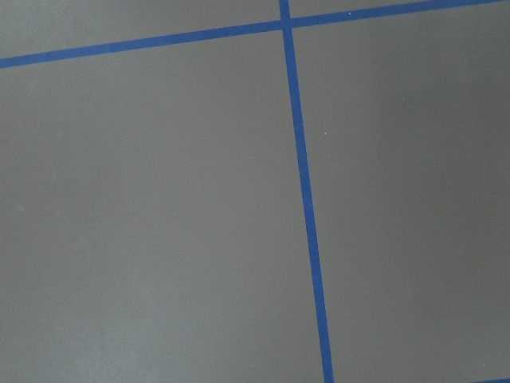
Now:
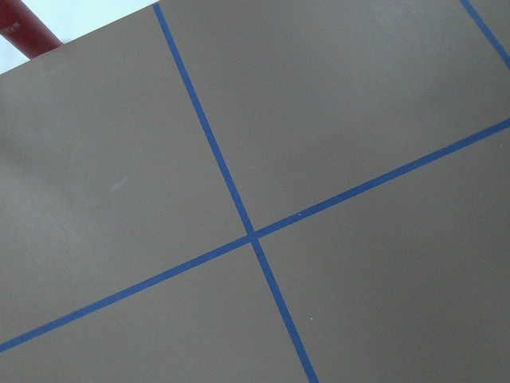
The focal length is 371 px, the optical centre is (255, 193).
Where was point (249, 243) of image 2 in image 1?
[280, 30]
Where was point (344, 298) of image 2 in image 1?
[368, 123]
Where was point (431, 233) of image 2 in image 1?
[489, 80]
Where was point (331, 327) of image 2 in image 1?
[343, 148]
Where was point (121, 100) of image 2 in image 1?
out of view
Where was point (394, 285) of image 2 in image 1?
[427, 124]
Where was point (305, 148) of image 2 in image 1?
out of view
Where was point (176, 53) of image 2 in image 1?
out of view
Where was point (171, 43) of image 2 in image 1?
out of view
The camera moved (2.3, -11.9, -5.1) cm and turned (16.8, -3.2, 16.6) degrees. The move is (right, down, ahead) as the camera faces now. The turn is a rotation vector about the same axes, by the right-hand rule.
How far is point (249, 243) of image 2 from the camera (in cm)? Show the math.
Match in image 1: (280, 30)
Lens distortion: small
With the camera's turn undone = (280, 30) rotated by (-16.8, 3.2, -16.6) degrees = (269, 143)
Disparity in y = 143 - 243 = -100 px
Pixels from centre = 143 - 193 = -50 px
Depth = (focal length * move down - pixels from centre * move ahead) / disparity = (371 * (-11.9) - (-50) * (-5.1)) / (-100) = (-4414.9 - 255) / (-100) = -4669.9 / (-100) = 46.7 cm
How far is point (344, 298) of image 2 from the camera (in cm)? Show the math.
Match in image 1: (368, 123)
Lens distortion: small
With the camera's turn undone = (368, 123) rotated by (-16.8, 3.2, -16.6) degrees = (379, 199)
Disparity in y = 199 - 298 = -99 px
Pixels from centre = 199 - 193 = 6 px
Depth = (focal length * move down - pixels from centre * move ahead) / disparity = (371 * (-11.9) - 6 * (-5.1)) / (-99) = (-4414.9 - (-30.6)) / (-99) = -4384.3 / (-99) = 44.3 cm
